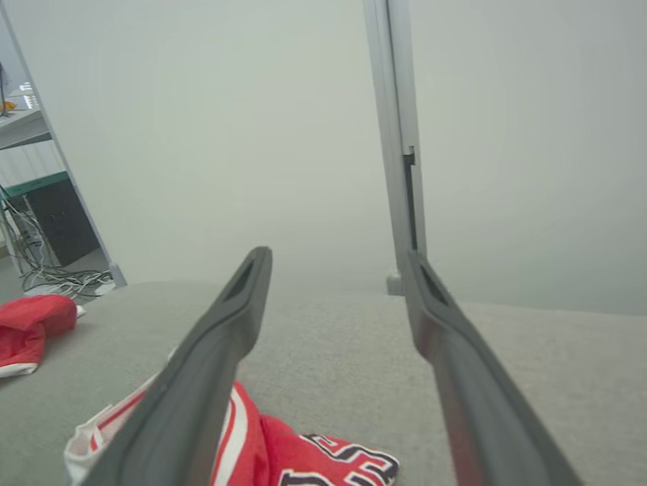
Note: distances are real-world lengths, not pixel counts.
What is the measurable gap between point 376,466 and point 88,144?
3.563ft

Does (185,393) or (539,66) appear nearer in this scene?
(185,393)

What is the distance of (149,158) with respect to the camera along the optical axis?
85.1 centimetres

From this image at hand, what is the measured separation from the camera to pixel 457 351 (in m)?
0.073

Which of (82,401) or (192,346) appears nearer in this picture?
(192,346)

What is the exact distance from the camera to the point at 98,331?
46.0 centimetres

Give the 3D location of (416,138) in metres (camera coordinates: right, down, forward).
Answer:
(0.159, -0.179, 0.558)

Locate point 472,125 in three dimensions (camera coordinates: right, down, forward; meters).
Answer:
(0.236, -0.187, 0.508)

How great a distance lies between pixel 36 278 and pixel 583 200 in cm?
238.6

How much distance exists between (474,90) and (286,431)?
514 millimetres

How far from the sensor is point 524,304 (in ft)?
1.942

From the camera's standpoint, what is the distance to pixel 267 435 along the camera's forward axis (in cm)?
21.2

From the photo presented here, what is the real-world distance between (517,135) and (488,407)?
53.7cm

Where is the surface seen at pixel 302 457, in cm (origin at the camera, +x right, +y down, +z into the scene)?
(-1.2, 12.5, 19.2)

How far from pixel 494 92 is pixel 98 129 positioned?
3.122 feet

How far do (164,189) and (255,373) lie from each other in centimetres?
70.8

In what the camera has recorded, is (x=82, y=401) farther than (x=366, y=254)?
No

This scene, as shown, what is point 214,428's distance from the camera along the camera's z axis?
0.067 metres

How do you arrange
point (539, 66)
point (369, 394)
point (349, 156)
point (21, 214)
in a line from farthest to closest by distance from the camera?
point (21, 214)
point (349, 156)
point (539, 66)
point (369, 394)

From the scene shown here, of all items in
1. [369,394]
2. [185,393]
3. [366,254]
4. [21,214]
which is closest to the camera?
[185,393]

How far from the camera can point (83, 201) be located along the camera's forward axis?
3.469ft

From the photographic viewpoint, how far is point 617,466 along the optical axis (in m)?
0.179

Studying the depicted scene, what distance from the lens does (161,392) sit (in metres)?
0.063
